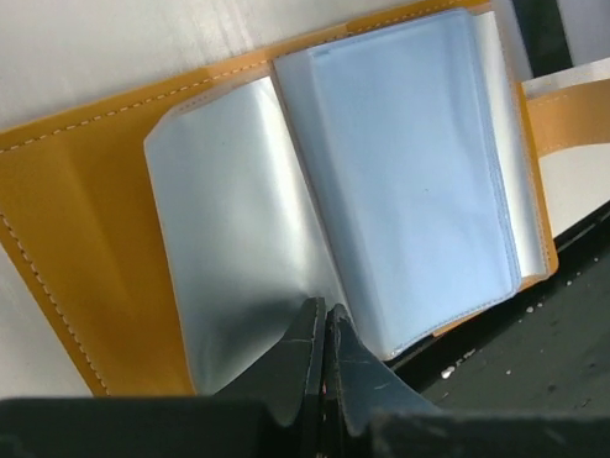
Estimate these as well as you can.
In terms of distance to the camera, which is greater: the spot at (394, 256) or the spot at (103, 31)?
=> the spot at (394, 256)
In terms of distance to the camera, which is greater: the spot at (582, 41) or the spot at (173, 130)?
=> the spot at (582, 41)
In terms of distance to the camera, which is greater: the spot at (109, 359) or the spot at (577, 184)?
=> the spot at (577, 184)
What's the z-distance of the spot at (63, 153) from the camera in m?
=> about 0.116m
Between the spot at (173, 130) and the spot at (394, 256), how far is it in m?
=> about 0.070m
